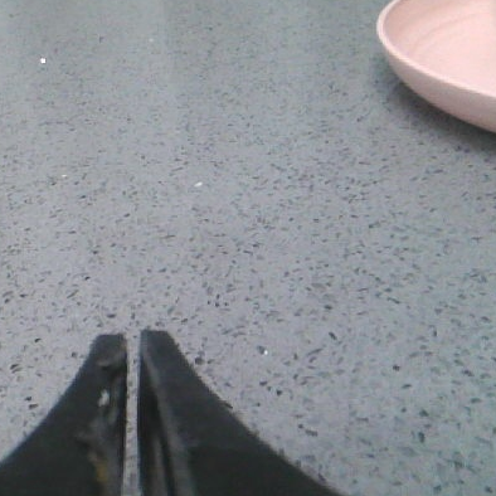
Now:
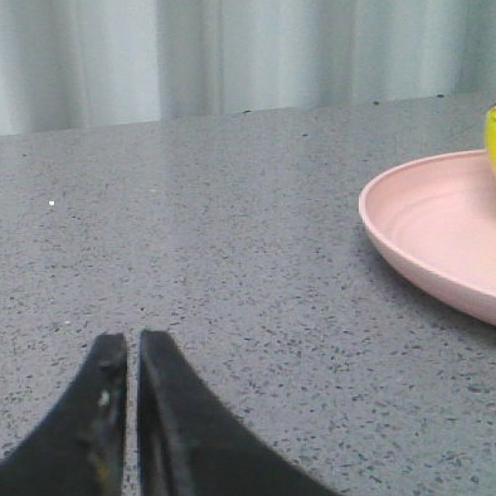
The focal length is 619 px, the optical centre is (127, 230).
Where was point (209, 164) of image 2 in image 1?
[212, 8]
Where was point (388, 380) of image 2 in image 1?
[407, 206]
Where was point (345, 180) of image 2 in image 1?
[361, 12]
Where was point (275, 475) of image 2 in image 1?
on the gripper
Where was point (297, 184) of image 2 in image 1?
[309, 20]
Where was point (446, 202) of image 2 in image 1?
[473, 22]
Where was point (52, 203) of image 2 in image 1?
[43, 61]
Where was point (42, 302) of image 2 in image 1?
[37, 158]
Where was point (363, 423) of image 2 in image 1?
[379, 248]
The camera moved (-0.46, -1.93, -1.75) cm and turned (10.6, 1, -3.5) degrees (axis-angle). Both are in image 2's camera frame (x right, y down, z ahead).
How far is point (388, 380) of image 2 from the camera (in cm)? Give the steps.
Same point in image 1: (407, 206)
Lens distortion: small
With the camera's turn undone = (407, 206) rotated by (-10.6, -1, 3.5) degrees = (395, 338)
Parallax in y = 338 - 380 = -42 px
Pixels from centre = 338 - 230 = 108 px
Depth = (focal length * move down - pixels from centre * move ahead) / parallax = (619 * (-1.93) - 108 * (-1.75)) / (-42) = (-1194.67 - (-189)) / (-42) = -1005.67 / (-42) = 23.9 cm
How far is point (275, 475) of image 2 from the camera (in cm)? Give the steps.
Same point in image 1: it moves with the camera, so can't triangulate
Depth by eye: about 6.6 cm
